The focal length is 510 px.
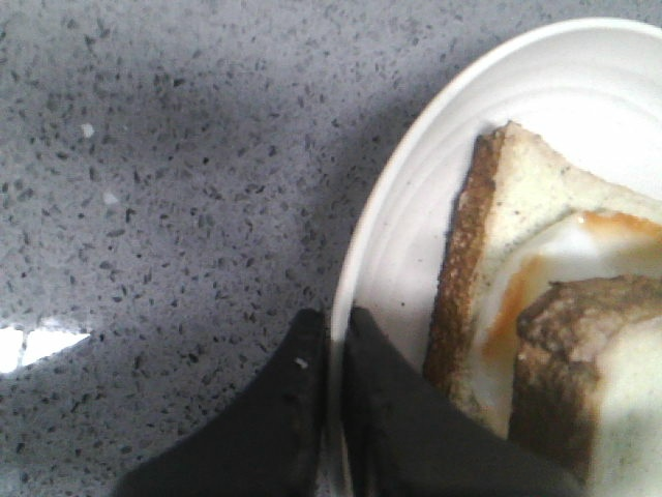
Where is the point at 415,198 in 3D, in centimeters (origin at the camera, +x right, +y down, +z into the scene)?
(2.4, -0.8, 14.8)

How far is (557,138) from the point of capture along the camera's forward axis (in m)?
0.170

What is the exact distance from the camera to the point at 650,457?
0.120m

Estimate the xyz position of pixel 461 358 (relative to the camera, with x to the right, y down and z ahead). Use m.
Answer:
(0.033, 0.034, 0.131)

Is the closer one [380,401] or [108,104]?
[380,401]

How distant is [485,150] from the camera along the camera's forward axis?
5.81 inches

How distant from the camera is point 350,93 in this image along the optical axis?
149 millimetres

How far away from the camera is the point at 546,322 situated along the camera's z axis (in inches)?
4.90

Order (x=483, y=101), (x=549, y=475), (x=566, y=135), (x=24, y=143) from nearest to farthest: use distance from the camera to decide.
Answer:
(x=549, y=475) → (x=24, y=143) → (x=483, y=101) → (x=566, y=135)

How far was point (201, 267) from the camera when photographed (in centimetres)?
13.4

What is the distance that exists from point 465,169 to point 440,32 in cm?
4.4

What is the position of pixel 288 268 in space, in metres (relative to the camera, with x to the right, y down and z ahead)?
(-0.012, 0.012, 0.141)

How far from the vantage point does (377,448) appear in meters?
0.071

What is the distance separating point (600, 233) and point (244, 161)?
105 millimetres

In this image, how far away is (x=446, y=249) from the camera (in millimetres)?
152

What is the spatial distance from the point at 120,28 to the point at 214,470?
11.2cm

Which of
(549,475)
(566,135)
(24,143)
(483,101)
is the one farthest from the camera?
(566,135)

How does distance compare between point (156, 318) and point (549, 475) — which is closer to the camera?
point (549, 475)

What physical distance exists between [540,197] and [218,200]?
0.297ft

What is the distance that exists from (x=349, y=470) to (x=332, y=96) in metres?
0.097

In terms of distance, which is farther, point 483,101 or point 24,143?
point 483,101

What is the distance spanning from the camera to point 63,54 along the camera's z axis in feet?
0.411

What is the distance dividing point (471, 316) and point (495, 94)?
0.065 meters
